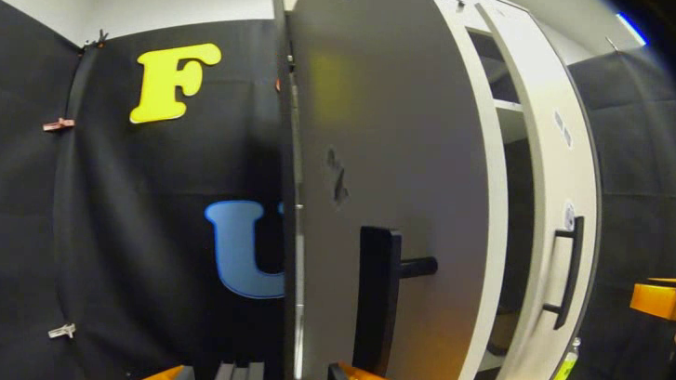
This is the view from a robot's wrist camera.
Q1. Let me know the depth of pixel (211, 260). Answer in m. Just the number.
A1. 0.755

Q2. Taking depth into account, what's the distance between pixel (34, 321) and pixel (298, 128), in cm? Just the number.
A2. 84.2

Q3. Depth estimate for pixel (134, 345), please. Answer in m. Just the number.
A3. 0.629

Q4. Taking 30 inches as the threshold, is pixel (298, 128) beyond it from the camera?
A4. Nope.

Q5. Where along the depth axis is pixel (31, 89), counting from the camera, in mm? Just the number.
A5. 456

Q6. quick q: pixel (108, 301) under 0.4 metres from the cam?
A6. Nope.

